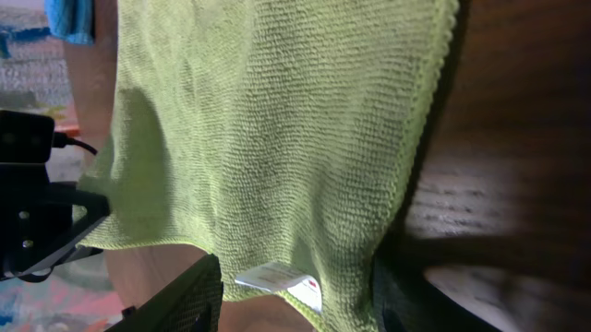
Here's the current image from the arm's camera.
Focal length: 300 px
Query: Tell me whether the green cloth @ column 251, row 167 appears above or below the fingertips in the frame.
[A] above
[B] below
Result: A
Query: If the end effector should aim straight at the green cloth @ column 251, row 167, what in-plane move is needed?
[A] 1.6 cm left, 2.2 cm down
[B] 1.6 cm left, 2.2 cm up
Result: B
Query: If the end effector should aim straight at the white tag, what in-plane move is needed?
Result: 0.8 cm left, 2.0 cm down
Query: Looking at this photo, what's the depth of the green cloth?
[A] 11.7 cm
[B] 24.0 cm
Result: A
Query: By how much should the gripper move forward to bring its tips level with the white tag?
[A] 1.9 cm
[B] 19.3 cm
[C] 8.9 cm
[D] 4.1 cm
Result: A
